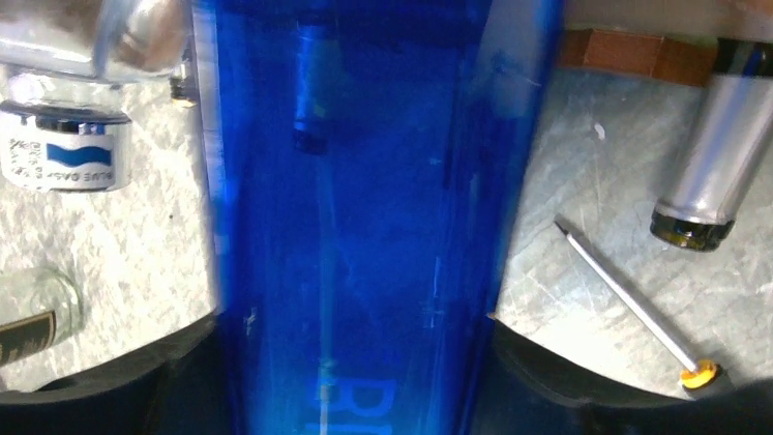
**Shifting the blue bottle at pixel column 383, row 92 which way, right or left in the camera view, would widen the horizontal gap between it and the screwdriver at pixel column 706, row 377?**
left

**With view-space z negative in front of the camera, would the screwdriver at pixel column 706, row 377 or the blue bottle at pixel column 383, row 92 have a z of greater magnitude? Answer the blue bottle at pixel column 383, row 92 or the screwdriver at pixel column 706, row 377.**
the screwdriver

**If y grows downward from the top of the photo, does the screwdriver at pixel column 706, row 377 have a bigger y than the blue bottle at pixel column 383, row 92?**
yes

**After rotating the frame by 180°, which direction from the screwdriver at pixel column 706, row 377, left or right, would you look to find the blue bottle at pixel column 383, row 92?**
right

